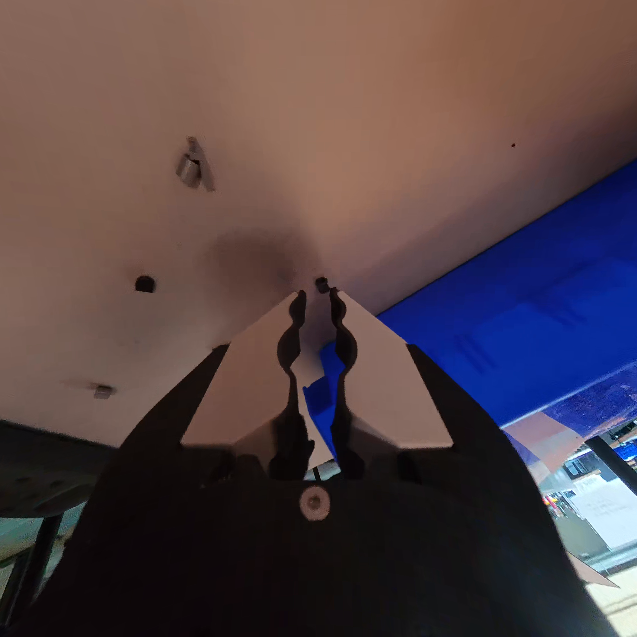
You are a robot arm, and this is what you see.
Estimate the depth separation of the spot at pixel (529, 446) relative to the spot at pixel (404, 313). 0.058m
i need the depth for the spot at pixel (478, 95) 0.122m
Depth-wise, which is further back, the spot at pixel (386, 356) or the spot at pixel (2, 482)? The spot at pixel (2, 482)
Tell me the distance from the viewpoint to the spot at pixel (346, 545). 0.044m
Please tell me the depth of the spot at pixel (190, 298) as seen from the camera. 0.149m
